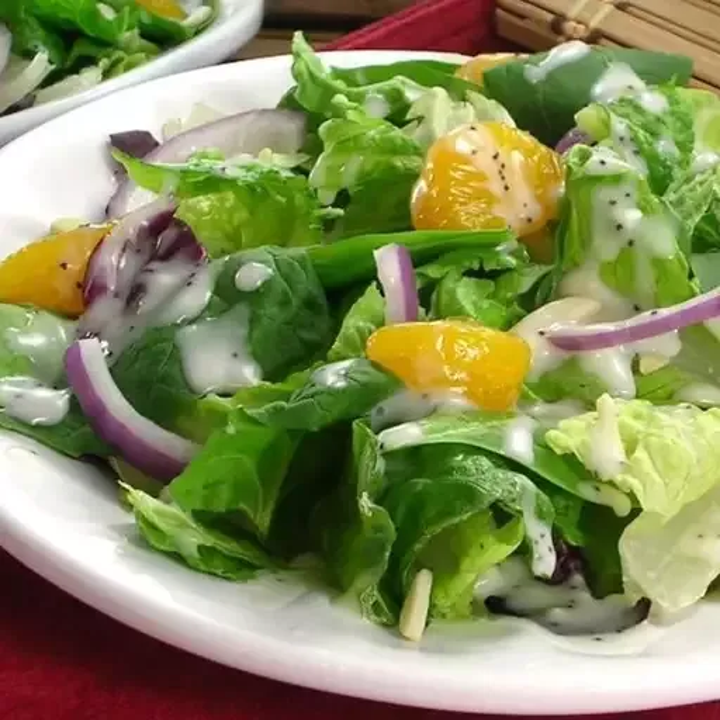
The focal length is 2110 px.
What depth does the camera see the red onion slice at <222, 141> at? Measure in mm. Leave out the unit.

552

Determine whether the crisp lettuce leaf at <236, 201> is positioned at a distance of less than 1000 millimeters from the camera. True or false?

true

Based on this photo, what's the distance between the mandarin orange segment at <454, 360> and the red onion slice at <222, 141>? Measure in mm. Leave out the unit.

141

